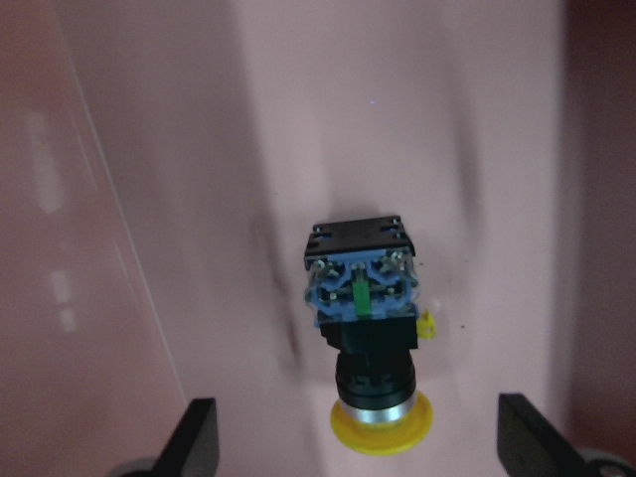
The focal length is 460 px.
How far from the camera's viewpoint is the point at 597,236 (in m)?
0.164

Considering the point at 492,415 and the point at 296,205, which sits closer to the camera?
the point at 296,205

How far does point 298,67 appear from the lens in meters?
0.150

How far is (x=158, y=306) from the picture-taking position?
188 mm

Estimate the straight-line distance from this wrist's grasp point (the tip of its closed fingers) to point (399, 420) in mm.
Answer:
19

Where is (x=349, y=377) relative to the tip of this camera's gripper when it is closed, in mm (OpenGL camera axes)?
(-2, 10, 0)

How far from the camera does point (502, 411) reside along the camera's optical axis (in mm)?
142

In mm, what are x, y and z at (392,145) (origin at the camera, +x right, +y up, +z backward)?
(25, 32, -157)

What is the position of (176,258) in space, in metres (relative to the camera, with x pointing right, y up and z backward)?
(-0.055, -0.007, -0.179)

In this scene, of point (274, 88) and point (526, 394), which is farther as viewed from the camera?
point (526, 394)

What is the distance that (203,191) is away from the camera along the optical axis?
0.168 metres

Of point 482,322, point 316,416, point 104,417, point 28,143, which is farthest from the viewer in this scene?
point 316,416

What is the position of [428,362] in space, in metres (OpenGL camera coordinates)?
(0.045, -0.050, -0.189)

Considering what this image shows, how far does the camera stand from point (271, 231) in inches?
6.77

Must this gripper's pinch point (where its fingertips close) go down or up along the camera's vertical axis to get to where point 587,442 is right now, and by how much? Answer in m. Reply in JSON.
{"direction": "down", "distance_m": 0.030}

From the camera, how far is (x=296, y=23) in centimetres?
14.5

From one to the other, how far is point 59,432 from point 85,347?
1.03 inches

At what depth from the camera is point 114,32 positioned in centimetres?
14.9

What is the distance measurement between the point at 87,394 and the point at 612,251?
0.611ft

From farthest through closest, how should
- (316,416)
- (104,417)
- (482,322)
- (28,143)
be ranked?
1. (316,416)
2. (482,322)
3. (104,417)
4. (28,143)

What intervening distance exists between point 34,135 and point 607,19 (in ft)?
0.573

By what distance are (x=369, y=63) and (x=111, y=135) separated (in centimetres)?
9.2

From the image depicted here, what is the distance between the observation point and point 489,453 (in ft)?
0.675

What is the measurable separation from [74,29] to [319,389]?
16.2cm

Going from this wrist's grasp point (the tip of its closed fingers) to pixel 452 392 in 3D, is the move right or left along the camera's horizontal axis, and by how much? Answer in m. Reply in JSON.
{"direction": "right", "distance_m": 0.044}

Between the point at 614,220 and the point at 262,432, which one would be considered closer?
the point at 614,220

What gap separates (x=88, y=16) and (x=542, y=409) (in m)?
0.226
